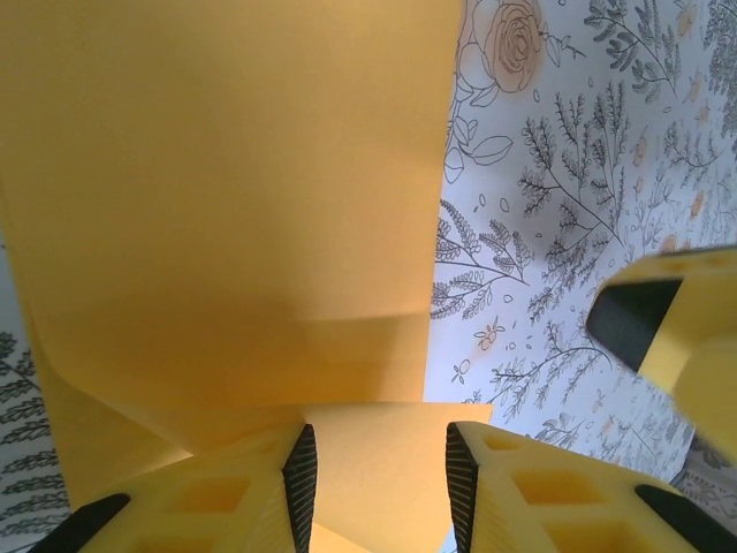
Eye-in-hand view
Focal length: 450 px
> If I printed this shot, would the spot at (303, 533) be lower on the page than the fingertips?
Yes.
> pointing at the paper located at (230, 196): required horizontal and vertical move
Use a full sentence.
Before approaching the paper located at (230, 196), the arm must first move 29 mm left and 48 mm up.
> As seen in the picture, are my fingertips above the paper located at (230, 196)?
No.
